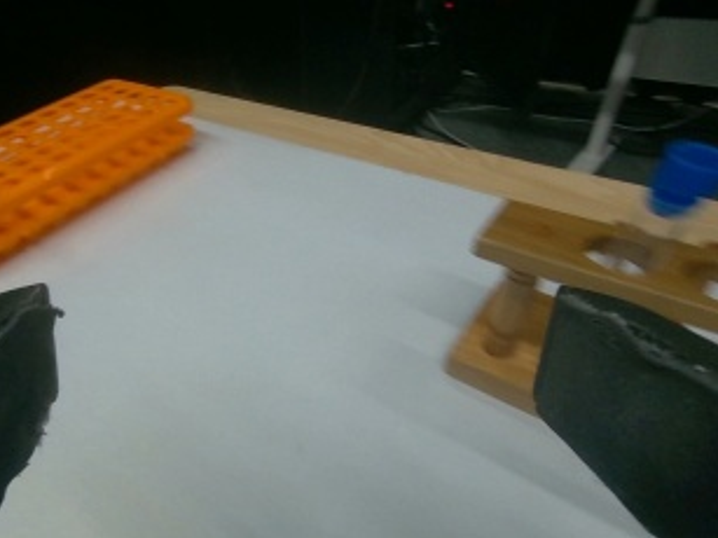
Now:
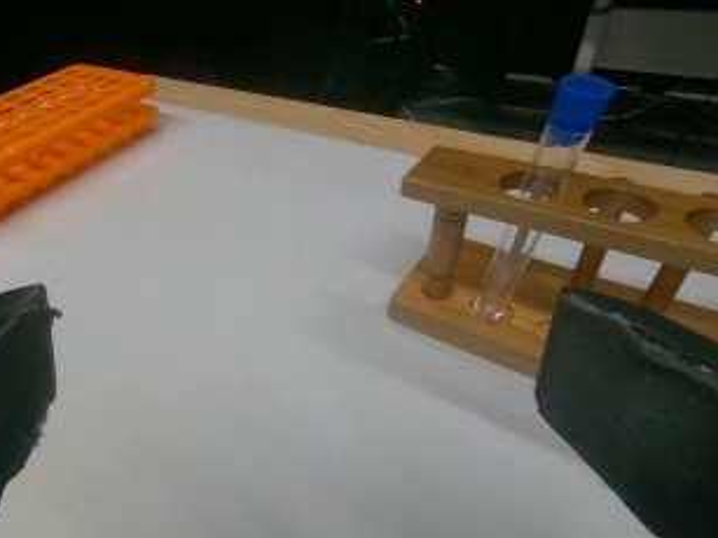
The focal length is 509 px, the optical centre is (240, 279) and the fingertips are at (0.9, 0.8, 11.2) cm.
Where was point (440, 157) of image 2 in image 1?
[517, 215]
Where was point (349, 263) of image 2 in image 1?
[399, 306]
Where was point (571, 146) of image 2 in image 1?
[675, 219]
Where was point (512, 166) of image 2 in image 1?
[595, 228]
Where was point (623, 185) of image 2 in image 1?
out of view
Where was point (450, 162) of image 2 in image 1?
[527, 221]
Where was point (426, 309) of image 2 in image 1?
[488, 368]
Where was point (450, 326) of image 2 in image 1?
[512, 386]
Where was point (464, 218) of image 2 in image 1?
[535, 279]
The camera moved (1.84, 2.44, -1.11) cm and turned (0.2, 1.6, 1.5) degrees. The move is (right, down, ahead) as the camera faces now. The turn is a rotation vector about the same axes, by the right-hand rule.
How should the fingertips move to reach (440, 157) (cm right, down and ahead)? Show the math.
Match in image 1: (517, 215)
Lens distortion: small
Corrected for the turn = (517, 215) rotated by (-0.2, -1.6, -1.5) degrees = (497, 211)
Shift in x = 497 - 440 = 57 px
Pixels from centre = 497 - 240 = 257 px
Depth = (focal length * move right - pixels from centre * move ahead) / shift = (509 * 1.84 - 257 * (-1.11)) / 57 = (936.56 - (-285.27)) / 57 = 1221.83 / 57 = 21.4 cm
Right of the camera = (x - centre x) * depth / focal length = (440 - 240) * 21.4 / 509 = 8.4 cm
Down from the camera = (y - centre y) * depth / focal length = (157 - 279) * 21.4 / 509 = -5.1 cm
From the fingertips = (right, down, depth) - fingertips = (8.4, -5.1, 21.4) - (0.9, 0.8, 11.2) = (7.5, -5.9, 10.2) cm
Is that point where the fingertips would close? no
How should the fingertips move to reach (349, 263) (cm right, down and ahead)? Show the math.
Match in image 1: (399, 306)
Lens distortion: small
Corrected for the turn = (399, 306) rotated by (-0.2, -1.6, -1.5) degrees = (384, 304)
Shift in y = 304 - 263 = 41 px
Pixels from centre = 304 - 279 = 25 px
Depth = (focal length * move down - pixels from centre * move ahead) / shift = (509 * 2.44 - 25 * (-1.11)) / 41 = (1241.96 - (-27.75)) / 41 = 1269.71 / 41 = 31.0 cm
Right of the camera = (x - centre x) * depth / focal length = (349 - 240) * 31.0 / 509 = 6.6 cm
Down from the camera = (y - centre y) * depth / focal length = (263 - 279) * 31.0 / 509 = -1.0 cm
From the fingertips = (right, down, depth) - fingertips = (6.6, -1.0, 31.0) - (0.9, 0.8, 11.2) = (5.7, -1.8, 19.8) cm
Is that point where the fingertips would close? no
